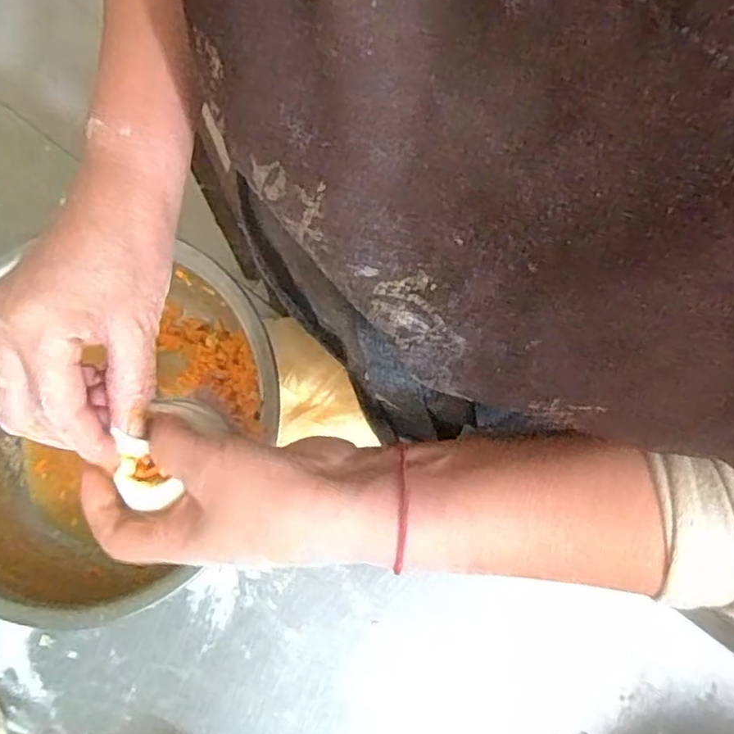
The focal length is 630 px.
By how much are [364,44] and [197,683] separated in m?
0.422

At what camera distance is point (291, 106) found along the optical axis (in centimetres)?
20.6

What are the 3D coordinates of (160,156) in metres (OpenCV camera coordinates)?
(-0.093, -0.095, 0.289)

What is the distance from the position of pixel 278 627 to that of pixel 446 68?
1.295 feet

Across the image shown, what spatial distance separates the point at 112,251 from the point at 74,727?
35.0cm

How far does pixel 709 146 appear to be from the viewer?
0.132 metres

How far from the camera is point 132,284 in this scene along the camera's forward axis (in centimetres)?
27.8

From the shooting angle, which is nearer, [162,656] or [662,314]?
[662,314]

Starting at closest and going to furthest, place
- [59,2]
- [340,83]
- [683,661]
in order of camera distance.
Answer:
[340,83] < [683,661] < [59,2]

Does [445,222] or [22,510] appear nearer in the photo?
[445,222]

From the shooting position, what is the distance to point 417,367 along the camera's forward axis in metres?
0.238

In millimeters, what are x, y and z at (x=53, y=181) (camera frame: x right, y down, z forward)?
(-263, -156, 541)

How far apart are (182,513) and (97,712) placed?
255 millimetres

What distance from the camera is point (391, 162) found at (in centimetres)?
19.6

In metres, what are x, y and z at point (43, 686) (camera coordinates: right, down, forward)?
(-0.226, 0.223, 0.443)

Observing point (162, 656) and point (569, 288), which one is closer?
point (569, 288)

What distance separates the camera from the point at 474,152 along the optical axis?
0.177 m

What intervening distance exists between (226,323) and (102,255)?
0.649 ft

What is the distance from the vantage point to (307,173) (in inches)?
8.45

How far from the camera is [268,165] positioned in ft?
0.741

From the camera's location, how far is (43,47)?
145.7 cm

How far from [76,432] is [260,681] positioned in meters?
0.258

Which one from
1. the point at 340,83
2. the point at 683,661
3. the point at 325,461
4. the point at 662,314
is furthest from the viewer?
the point at 683,661
